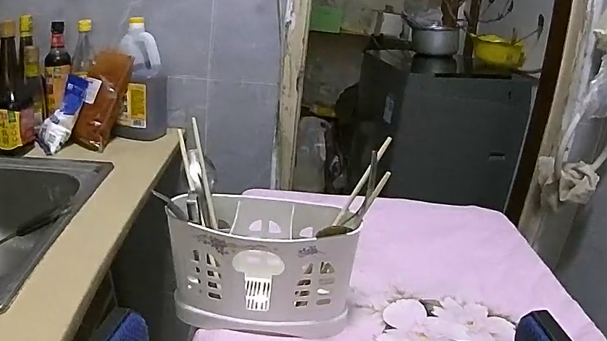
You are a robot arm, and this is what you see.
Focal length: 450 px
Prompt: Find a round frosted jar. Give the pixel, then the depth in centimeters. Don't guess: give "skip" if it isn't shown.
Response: skip

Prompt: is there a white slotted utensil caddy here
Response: Yes.

